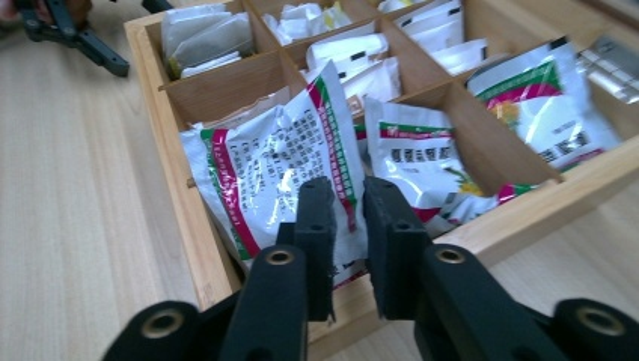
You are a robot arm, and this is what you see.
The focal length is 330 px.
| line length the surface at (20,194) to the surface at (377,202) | 27.4 cm |
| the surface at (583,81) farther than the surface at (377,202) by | 8.6 cm |
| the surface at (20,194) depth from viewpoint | 23.5 cm |
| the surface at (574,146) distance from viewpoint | 16.7 cm |
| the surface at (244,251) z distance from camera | 12.3 cm |
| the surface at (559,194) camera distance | 13.1 cm |
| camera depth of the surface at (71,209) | 22.6 cm |
